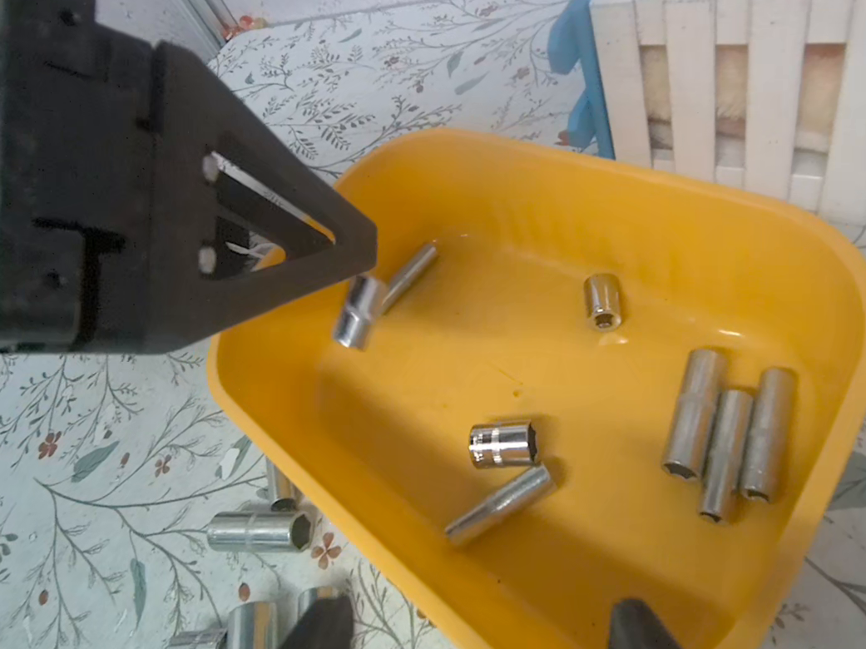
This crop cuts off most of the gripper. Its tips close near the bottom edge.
How much lateral travel brings the tool tip in line with the yellow box near [740, 274]? Looks like 0.102 m right.
State the up/down offset of the yellow box near [740, 274] from the gripper's pointing line in the gripper's frame. Moving 0.004 m up aligns it.
